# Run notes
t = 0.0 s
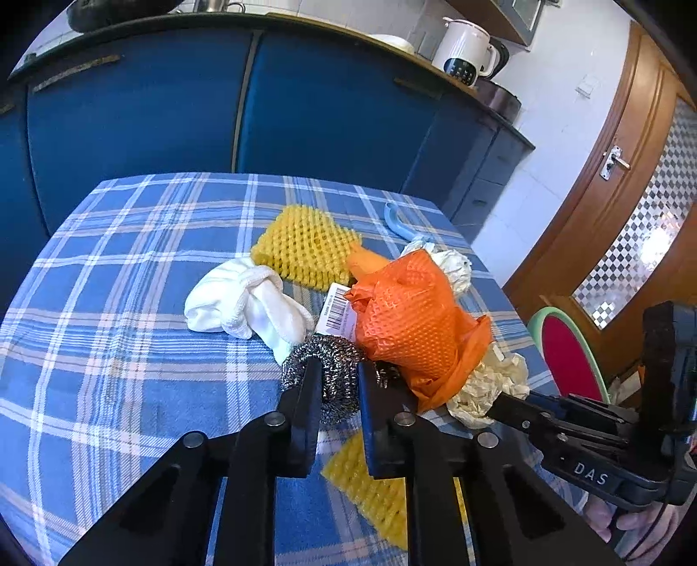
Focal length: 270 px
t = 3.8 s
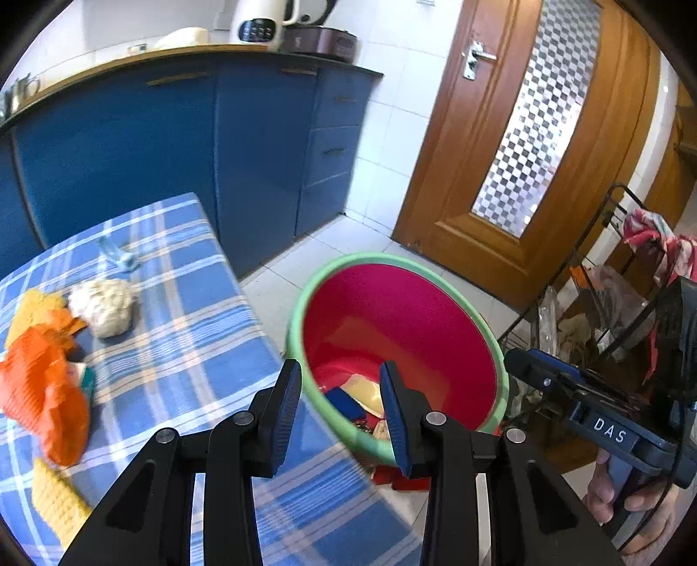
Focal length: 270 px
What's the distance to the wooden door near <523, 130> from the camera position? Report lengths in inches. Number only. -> 27.4
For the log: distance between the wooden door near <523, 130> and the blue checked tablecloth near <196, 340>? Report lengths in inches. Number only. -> 45.6
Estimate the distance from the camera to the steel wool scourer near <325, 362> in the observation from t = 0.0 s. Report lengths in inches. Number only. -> 4.8
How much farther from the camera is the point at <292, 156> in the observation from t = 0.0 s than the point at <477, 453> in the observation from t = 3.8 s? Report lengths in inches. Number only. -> 15.7
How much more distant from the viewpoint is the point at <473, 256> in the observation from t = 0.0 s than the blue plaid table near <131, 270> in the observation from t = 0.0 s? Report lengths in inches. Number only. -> 6.6
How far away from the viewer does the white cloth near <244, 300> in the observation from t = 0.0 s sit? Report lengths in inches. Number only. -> 5.8
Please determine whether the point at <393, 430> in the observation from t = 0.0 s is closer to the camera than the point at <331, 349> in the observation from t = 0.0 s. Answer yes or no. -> yes
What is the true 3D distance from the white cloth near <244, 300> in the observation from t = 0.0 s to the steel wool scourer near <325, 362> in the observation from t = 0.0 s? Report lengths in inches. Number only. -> 2.4
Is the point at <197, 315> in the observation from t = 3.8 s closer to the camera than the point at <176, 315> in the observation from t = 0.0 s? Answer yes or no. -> no
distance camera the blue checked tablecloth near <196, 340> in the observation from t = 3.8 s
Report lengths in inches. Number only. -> 7.6
